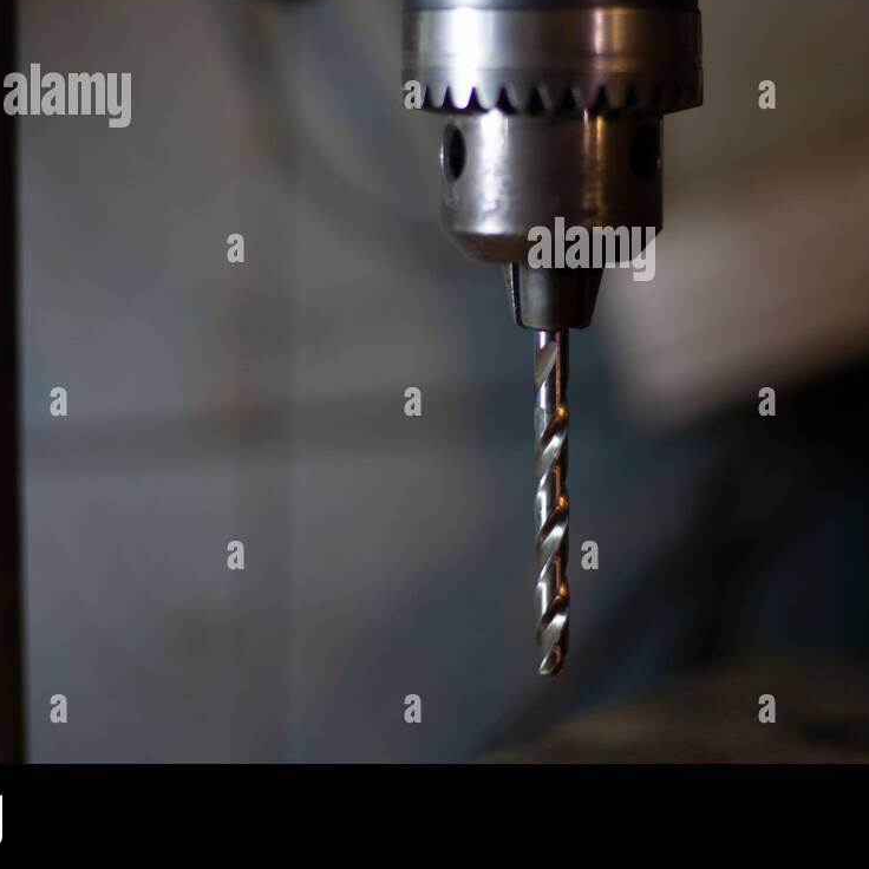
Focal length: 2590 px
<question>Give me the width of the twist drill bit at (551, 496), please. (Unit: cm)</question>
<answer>0.7 cm</answer>
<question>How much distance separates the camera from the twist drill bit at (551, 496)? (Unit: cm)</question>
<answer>51.8 cm</answer>
